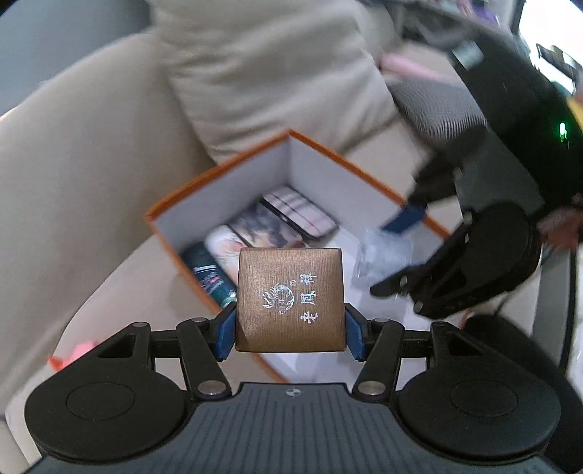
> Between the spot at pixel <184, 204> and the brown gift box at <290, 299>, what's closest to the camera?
The brown gift box at <290, 299>, by the look of it.
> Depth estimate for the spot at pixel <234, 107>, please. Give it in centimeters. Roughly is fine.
36 cm.
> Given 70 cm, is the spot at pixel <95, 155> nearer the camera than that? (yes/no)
yes
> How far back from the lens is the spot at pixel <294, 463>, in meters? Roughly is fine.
It's roughly 0.04 m from the lens.
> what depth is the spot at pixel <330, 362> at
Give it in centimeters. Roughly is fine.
27 cm, roughly.
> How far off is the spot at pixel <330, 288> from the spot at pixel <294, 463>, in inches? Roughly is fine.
Approximately 4 in.
